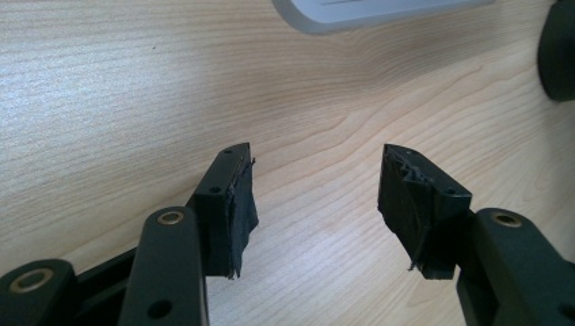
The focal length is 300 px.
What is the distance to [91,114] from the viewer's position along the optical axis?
105mm

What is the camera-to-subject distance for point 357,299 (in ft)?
0.553

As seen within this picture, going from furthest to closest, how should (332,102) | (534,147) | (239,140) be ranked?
(534,147) > (332,102) > (239,140)

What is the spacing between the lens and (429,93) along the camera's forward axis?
0.203 metres

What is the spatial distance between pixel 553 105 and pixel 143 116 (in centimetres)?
39.3

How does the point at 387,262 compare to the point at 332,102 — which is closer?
the point at 332,102

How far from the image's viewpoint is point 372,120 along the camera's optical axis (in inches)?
6.91

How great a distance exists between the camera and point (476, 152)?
233mm

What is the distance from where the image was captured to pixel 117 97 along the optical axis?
109 mm

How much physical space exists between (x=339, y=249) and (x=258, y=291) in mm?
51

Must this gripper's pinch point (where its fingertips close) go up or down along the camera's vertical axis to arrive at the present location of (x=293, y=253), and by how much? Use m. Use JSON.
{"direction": "down", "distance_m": 0.043}

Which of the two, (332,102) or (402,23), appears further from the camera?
(402,23)

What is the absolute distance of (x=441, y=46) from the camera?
211 mm

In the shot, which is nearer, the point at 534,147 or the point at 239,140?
the point at 239,140

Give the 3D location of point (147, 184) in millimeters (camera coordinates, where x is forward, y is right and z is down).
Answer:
(114, -55, 8)

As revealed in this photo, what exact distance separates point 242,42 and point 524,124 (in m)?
0.281

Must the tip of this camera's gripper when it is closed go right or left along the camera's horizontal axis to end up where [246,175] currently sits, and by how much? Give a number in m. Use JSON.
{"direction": "left", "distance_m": 0.023}

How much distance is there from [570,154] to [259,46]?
386mm

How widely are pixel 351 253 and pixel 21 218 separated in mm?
146

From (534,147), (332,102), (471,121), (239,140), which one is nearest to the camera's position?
(239,140)

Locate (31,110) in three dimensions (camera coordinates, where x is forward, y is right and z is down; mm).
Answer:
(97, -85, -17)

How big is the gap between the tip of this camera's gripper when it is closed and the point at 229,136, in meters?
0.043

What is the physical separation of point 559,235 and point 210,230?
0.396 m

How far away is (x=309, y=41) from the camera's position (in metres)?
0.153

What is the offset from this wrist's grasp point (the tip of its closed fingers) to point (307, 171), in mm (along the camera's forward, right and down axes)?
(40, 0, 2)

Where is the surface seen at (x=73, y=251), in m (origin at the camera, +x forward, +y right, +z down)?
(0.102, -0.075, 0.031)

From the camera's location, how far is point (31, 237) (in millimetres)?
97
